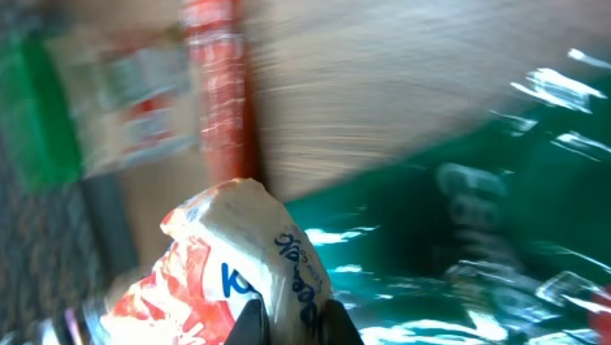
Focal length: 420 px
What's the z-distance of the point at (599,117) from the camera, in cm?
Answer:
8.0 centimetres
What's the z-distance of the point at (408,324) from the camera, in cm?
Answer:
13.8 centimetres
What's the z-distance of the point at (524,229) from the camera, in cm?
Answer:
9.8 centimetres
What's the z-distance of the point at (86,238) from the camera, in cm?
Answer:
44.5 centimetres
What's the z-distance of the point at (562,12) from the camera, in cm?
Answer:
8.1 centimetres
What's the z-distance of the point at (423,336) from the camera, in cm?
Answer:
13.3 centimetres
